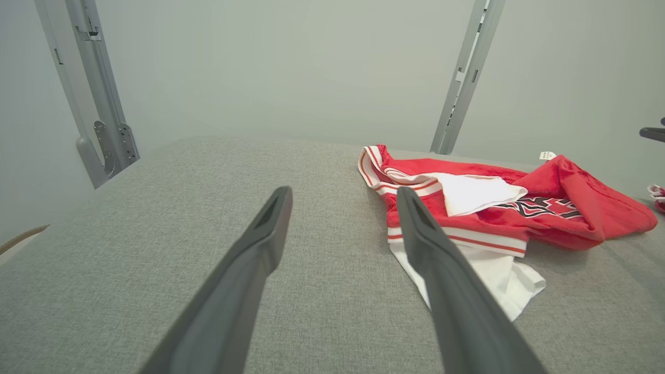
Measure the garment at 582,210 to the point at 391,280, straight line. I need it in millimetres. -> 227
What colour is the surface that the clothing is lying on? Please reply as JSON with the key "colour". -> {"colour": "grey"}
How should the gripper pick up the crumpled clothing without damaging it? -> Pinch a loose fold of the fabric gently and lift slowly so it doesn't snag or stretch.
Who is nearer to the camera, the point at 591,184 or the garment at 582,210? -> garment at 582,210
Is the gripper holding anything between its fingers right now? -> No, nothing is held.
